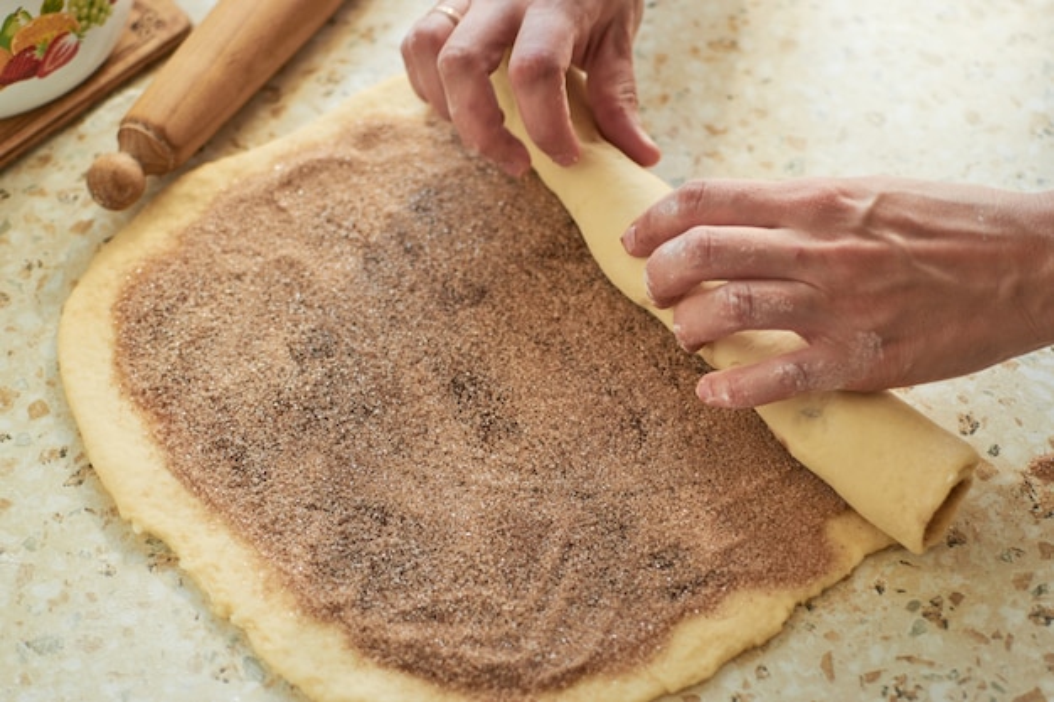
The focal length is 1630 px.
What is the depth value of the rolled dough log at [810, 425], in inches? ~28.6 in
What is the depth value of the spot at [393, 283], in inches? ~32.1 in
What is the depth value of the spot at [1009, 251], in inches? ~27.6 in
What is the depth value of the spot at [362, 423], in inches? ~30.2 in
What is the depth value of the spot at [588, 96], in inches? ~32.7 in
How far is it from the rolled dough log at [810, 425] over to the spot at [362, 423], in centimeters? ~20.7 cm
